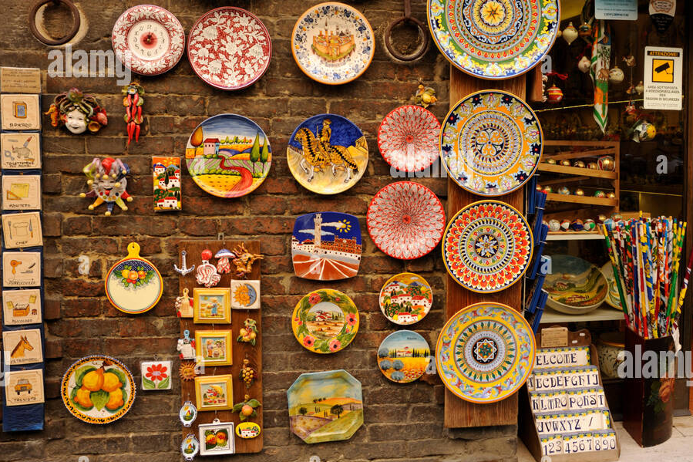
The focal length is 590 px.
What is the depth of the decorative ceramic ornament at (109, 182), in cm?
273.2
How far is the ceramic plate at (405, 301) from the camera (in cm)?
293.8
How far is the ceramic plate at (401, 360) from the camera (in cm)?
295.1
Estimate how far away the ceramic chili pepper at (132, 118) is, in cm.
272.5
